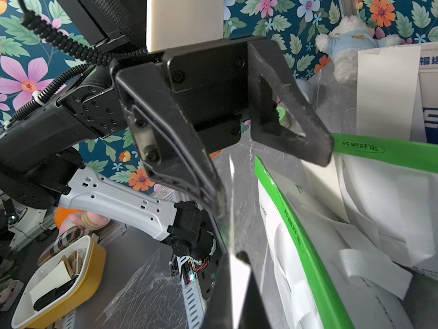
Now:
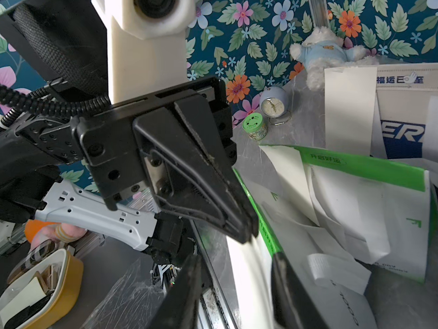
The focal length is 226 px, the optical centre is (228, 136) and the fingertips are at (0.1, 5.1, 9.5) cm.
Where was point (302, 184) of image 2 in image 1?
[331, 175]
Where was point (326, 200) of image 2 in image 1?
[359, 194]
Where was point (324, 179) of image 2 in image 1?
[357, 170]
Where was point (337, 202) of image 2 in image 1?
[372, 197]
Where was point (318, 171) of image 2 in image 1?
[351, 161]
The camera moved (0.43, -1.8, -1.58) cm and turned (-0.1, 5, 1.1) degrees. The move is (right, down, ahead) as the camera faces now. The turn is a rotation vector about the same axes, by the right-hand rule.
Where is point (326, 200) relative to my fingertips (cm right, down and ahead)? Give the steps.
In image 1: (359, 194)
Lens distortion: small, but non-square pixels can throw off triangulation
Depth by eye ≈ 30.7 cm
Right of the camera ≈ 13.3 cm
Down from the camera ≈ 8.1 cm
Offset = (right, down, depth) − fingertips = (13.3, 8.1, 30.7) − (0.1, 5.1, 9.5) = (13.2, 3.0, 21.2) cm
If I closed now, would that point be between the fingertips? no
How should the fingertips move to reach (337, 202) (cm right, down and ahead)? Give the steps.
In image 1: (372, 197)
Lens distortion: small
Corrected for the turn = (372, 197) rotated by (0.1, -5, -1.1) degrees = (347, 191)
Disparity in y = 191 − 202 = -11 px
Pixels from centre = 191 − 136 = 55 px
Depth = (focal length × move down − pixels from centre × move ahead) ÷ disparity = (226 × (-1.8) − 55 × (-1.58)) ÷ (-11) = (-406.8 − (-86.9)) ÷ (-11) = -319.9 ÷ (-11) = 29.1 cm
Right of the camera ≈ 14.0 cm
Down from the camera ≈ 8.0 cm
Offset = (right, down, depth) − fingertips = (14.0, 8.0, 29.1) − (0.1, 5.1, 9.5) = (13.9, 2.9, 19.6) cm
If I closed now, would that point be between the fingertips? no
